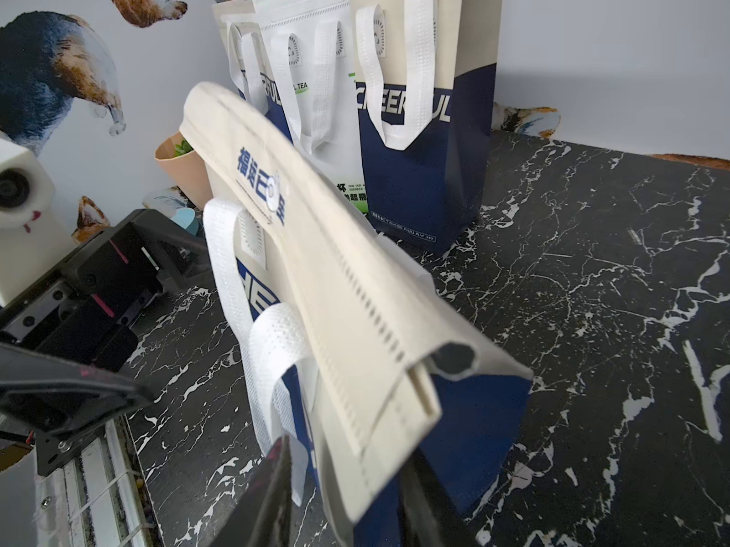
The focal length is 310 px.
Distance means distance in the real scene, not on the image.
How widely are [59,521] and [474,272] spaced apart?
0.509 metres

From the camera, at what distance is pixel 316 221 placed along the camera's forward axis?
3.70 inches

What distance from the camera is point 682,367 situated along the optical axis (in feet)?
0.903

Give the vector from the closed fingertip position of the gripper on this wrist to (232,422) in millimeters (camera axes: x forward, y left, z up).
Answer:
(225, 138, -98)

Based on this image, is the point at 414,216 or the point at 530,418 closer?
the point at 530,418

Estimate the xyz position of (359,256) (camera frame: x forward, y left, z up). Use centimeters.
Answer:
(8.0, 0.2, 0.4)

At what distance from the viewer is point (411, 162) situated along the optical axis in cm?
33.3

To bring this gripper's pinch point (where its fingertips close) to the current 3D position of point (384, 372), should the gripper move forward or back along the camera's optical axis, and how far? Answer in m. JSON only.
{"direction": "back", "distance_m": 0.028}

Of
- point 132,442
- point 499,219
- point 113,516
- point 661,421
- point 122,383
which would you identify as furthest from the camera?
point 499,219

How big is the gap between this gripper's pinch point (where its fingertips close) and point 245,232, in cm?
9.3

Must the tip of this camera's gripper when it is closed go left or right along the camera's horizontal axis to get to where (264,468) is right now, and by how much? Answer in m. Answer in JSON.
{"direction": "left", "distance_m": 0.020}

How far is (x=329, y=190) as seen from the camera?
0.102 m

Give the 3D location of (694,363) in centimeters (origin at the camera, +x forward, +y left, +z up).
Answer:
(27.6, -27.6, -7.1)

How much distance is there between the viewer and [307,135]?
40.4cm

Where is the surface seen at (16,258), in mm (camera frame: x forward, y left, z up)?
(156, 192, 8)

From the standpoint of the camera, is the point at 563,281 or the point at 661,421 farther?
the point at 563,281

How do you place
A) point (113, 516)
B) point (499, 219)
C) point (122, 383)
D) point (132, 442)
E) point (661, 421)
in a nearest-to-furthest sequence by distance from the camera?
1. point (122, 383)
2. point (661, 421)
3. point (113, 516)
4. point (132, 442)
5. point (499, 219)

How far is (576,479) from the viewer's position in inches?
9.45

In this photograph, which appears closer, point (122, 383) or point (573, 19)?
point (122, 383)

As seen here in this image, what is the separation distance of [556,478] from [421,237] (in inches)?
9.95

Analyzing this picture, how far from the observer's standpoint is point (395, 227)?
416 millimetres

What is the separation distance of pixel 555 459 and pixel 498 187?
1.113 feet

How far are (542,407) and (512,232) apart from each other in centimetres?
20.9

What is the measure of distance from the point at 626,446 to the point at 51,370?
0.375 metres

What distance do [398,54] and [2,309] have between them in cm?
33.1

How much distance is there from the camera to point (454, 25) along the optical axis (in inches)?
9.74

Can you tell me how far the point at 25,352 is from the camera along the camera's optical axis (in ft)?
0.450
